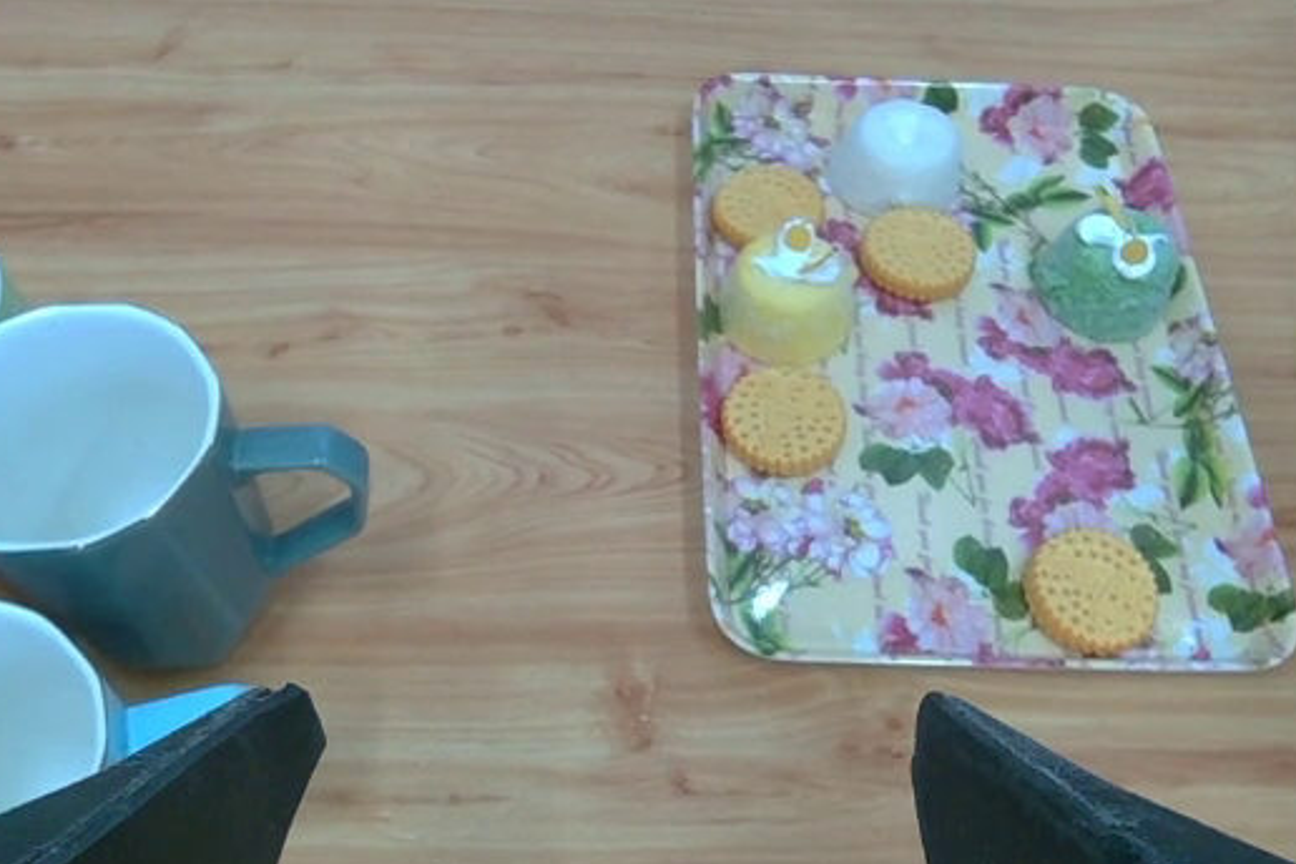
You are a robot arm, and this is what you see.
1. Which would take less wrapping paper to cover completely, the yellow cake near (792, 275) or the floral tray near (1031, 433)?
the yellow cake
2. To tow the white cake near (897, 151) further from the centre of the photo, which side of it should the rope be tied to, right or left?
right
